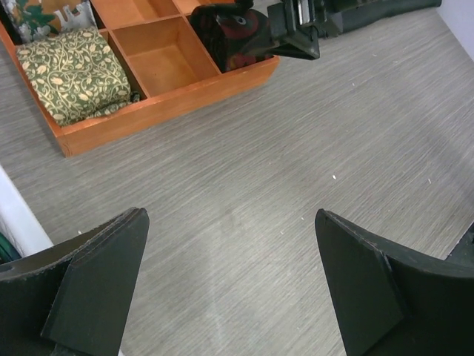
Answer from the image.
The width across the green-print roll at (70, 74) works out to 2.6in.
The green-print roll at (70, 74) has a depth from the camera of 8.9in.
